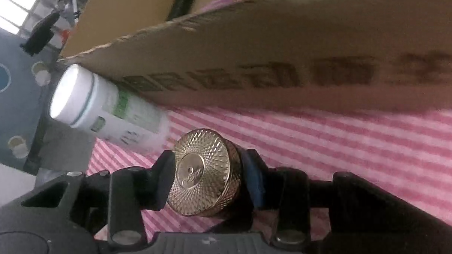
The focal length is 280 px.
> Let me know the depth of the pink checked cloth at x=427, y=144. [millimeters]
120 millimeters, roughly.
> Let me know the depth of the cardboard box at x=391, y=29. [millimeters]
79 millimeters, roughly.
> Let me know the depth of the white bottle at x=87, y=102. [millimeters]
210 millimeters, roughly.
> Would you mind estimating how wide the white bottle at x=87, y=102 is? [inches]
Looks like 1.9 inches.
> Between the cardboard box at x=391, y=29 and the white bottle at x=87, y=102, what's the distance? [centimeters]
It comes to 20.9 centimeters.
